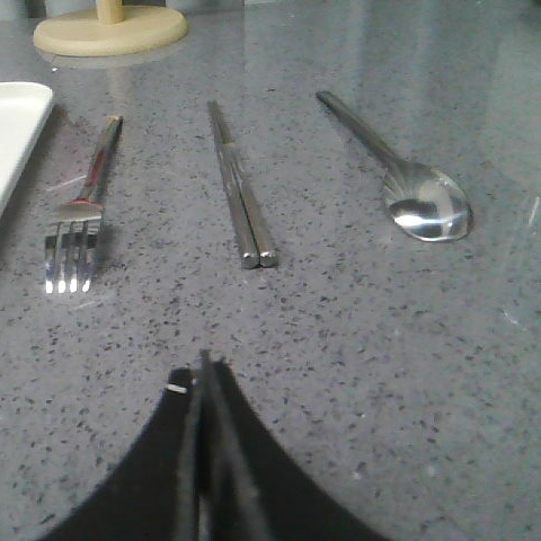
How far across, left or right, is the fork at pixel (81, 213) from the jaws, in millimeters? For the fork at pixel (81, 213): 53 mm to the left.
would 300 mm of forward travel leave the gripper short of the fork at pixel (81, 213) Nope
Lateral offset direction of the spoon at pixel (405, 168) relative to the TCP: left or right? Right.
